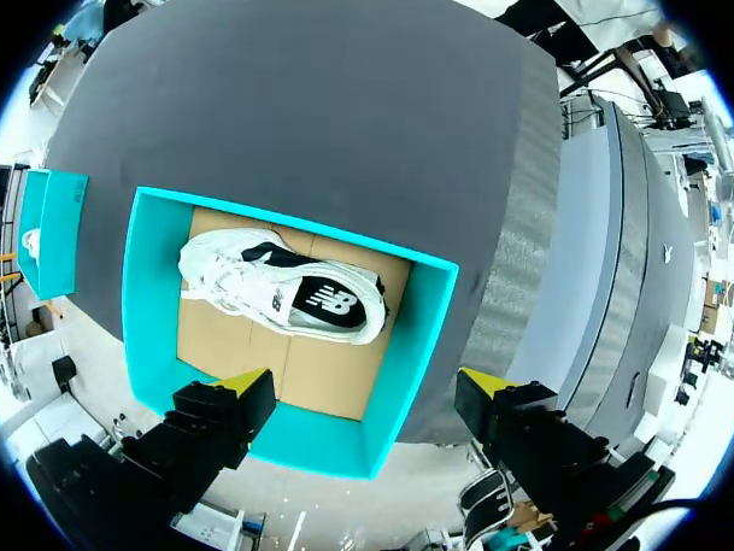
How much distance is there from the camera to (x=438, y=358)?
39.1 centimetres

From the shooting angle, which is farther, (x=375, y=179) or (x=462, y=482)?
(x=462, y=482)

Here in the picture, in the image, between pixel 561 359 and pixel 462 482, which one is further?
pixel 462 482

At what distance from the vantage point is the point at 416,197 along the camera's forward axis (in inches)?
14.08

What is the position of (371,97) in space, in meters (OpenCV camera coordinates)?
(0.008, -0.283, 0.333)

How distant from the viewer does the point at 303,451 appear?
282 mm

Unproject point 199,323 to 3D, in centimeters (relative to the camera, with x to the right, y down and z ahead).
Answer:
(-27.7, 8.0, 35.1)

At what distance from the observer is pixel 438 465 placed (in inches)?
52.25

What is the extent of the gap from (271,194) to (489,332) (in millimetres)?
417

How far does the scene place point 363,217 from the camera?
355mm

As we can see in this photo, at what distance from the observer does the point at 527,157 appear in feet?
1.197

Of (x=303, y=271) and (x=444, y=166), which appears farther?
(x=444, y=166)

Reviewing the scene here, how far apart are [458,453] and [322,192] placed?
1773mm

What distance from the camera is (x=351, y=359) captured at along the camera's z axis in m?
0.377

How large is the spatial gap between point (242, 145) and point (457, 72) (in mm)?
396

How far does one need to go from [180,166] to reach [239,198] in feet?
0.478

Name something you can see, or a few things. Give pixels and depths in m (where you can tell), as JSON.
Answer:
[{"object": "shoe", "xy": [285, 292], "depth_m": 0.249}, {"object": "shoebox", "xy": [142, 282]}]

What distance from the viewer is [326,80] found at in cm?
32.2
